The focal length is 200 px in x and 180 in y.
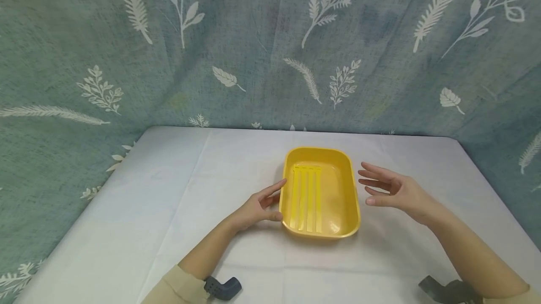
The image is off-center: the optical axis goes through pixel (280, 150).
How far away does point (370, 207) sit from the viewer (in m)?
0.49

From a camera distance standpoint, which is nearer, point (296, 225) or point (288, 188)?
point (296, 225)

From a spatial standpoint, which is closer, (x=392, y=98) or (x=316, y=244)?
(x=316, y=244)

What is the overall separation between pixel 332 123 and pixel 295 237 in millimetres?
405

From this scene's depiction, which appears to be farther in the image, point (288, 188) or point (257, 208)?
point (288, 188)

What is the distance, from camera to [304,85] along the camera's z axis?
1.890ft

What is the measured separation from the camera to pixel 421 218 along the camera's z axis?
316mm

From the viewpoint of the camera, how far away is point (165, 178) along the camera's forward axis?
53.5 cm

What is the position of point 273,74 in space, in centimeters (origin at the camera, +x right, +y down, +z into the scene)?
(-1.9, -21.9, 52.7)

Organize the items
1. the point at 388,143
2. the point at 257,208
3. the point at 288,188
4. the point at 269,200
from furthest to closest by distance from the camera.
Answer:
the point at 388,143 > the point at 288,188 > the point at 269,200 > the point at 257,208

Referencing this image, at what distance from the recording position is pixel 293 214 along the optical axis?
1.549 feet

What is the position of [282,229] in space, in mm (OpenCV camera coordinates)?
(4, 191, 449)

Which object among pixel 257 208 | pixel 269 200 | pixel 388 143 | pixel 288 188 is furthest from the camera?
pixel 388 143

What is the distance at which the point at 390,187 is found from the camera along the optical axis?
38.1 centimetres

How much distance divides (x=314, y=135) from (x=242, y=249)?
0.43m

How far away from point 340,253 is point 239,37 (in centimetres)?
58.2

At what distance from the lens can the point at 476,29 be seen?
435 mm

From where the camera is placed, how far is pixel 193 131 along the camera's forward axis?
0.67 m

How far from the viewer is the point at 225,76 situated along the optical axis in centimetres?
56.7

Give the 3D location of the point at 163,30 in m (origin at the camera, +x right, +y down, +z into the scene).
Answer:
(-0.248, -0.284, 0.432)

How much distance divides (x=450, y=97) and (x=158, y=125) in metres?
0.90

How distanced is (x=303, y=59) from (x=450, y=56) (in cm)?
34.1

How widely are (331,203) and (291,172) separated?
13.7 centimetres
